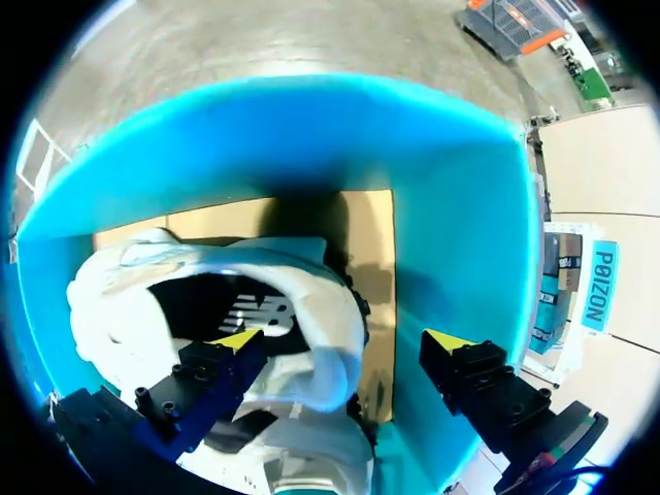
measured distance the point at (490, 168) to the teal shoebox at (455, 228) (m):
0.042
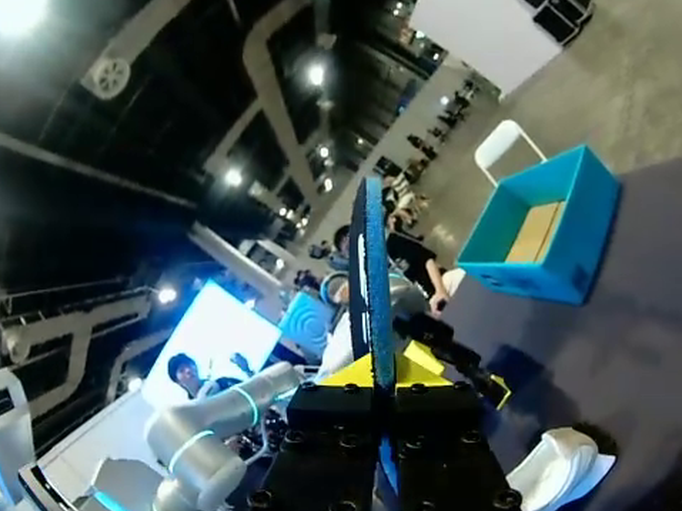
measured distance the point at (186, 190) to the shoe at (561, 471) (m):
7.146
